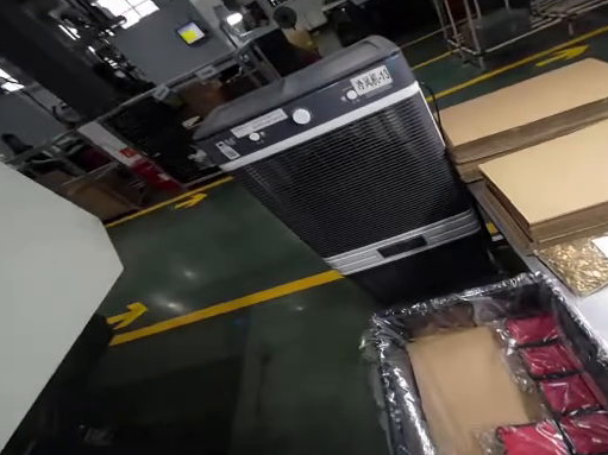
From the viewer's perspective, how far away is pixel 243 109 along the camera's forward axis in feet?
3.354

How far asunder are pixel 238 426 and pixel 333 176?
143.4 centimetres

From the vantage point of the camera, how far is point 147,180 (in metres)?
4.716

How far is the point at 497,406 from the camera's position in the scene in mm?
608

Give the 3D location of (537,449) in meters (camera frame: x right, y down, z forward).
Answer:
(0.368, 0.468, 0.495)

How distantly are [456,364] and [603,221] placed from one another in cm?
50.8

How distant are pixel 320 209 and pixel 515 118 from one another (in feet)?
2.198

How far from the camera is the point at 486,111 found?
3.563 feet

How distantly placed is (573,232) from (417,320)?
0.418 m

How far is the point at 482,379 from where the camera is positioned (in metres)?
0.657

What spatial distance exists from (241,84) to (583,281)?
152.32 inches

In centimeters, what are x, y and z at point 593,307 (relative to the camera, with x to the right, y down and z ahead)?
(55.4, 20.3, 60.7)

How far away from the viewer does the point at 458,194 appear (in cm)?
119.9

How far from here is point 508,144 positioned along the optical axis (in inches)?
35.85

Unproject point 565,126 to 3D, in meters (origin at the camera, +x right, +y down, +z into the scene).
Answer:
(0.657, -0.340, 0.850)

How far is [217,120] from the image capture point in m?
1.040

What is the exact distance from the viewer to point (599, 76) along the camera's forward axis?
91.3 centimetres
